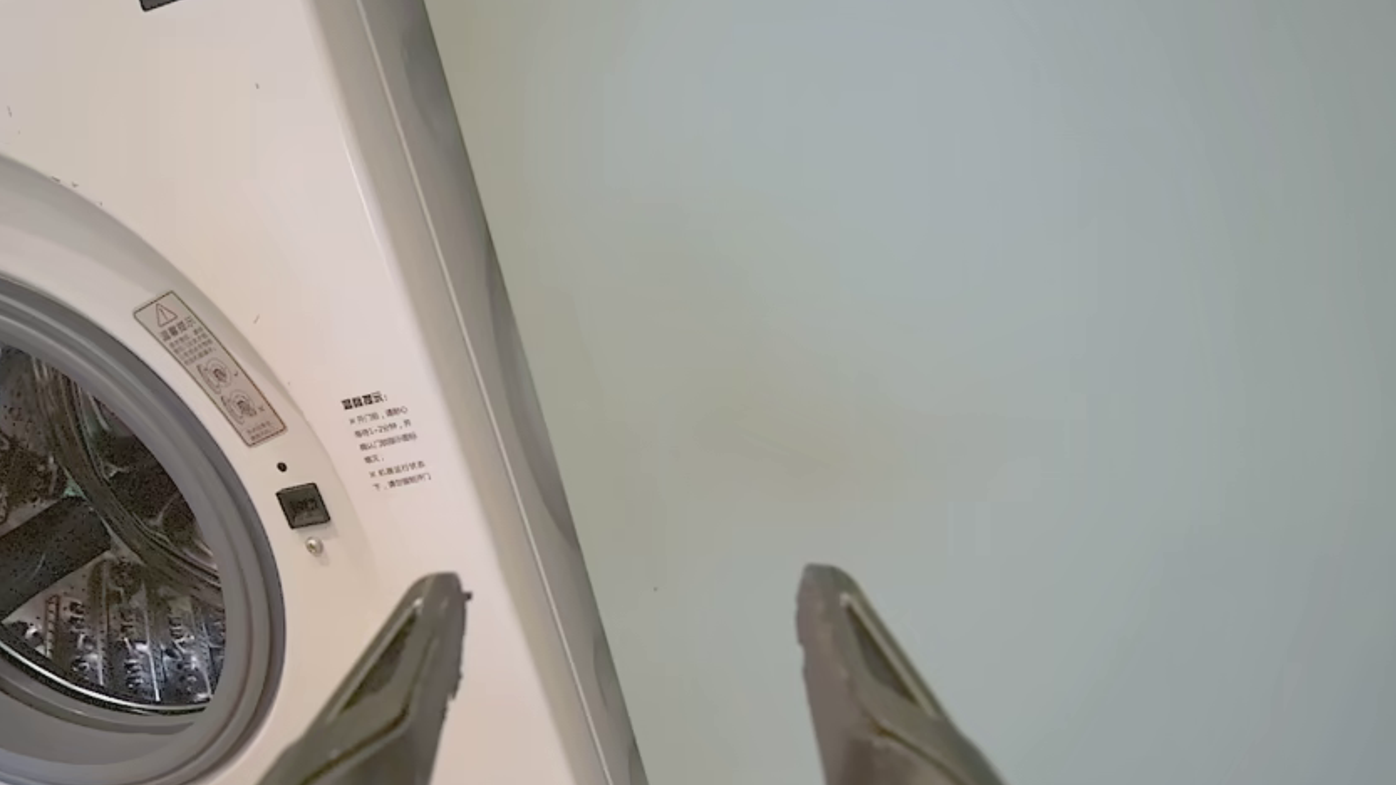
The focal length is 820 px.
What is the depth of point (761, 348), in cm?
36.2
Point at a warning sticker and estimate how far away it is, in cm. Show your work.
Position in the image: (175, 324)
Edges: (153, 302), (272, 436)
Size in pixels = √((272 - 153)² + (436 - 302)²) = 179 px
Real size ≈ 8.3 cm
Depth = focal length × real size / size in pixels = 820 × 8.3 / 179 = 38.0 cm
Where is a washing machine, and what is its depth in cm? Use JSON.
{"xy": [47, 413], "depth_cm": 73.5}
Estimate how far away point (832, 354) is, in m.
0.36
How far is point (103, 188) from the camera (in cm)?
35.1
